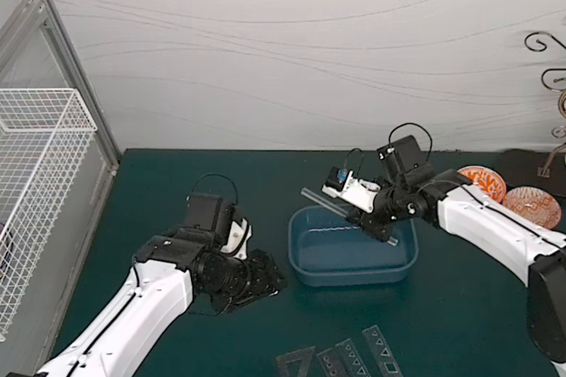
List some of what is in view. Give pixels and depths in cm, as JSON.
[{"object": "brown metal cup stand", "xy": [551, 174], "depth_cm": 117.1}]
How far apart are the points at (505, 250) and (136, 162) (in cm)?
92.0
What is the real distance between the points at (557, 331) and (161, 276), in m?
0.43
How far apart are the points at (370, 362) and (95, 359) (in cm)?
54.2
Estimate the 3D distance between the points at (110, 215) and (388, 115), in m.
0.65
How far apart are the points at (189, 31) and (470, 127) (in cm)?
65.2
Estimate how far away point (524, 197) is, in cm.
111.1
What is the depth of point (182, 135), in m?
1.22
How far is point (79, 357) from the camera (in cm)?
46.6
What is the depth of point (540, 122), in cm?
122.0
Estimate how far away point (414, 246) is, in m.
1.00
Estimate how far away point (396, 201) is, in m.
0.83
